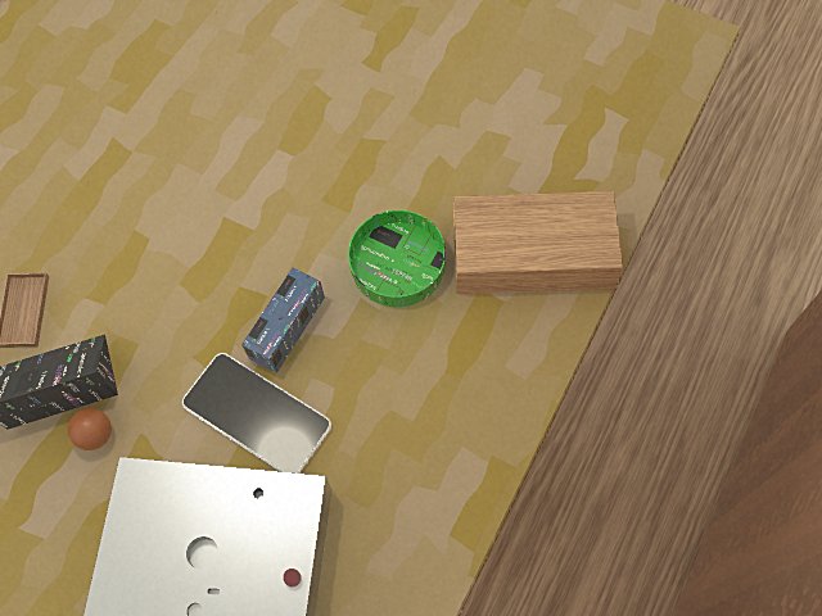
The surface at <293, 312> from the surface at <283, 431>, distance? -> about 123 millimetres
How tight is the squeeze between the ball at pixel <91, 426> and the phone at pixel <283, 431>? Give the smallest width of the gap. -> about 73 millimetres
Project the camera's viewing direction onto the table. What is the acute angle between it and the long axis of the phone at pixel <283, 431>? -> about 53 degrees
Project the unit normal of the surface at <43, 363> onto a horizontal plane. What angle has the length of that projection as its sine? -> about 44 degrees
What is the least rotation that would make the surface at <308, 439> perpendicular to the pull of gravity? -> about 0 degrees
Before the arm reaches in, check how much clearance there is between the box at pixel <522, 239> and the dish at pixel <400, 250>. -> about 10 millimetres
